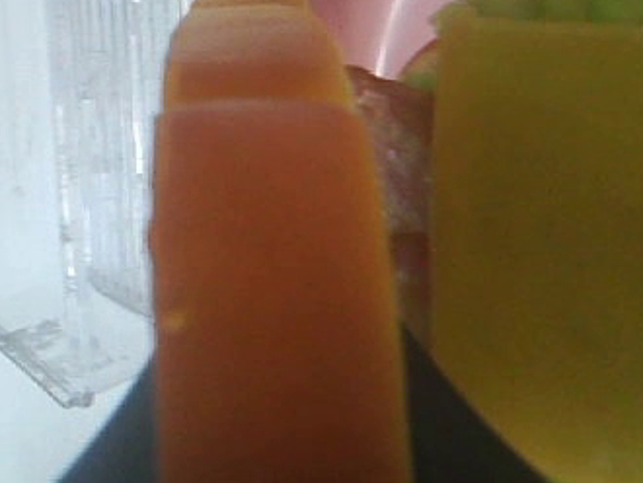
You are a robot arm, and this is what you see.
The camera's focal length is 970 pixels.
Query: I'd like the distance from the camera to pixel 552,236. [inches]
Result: The depth is 6.7 in.
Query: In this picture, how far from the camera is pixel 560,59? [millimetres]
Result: 166 mm or so.
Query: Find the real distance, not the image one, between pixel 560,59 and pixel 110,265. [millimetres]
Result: Roughly 272 mm in a straight line.
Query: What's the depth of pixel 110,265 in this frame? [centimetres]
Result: Maybe 40.3 cm.
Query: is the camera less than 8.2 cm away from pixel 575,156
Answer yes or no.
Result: no
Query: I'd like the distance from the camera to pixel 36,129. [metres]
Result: It's about 0.445 m away.
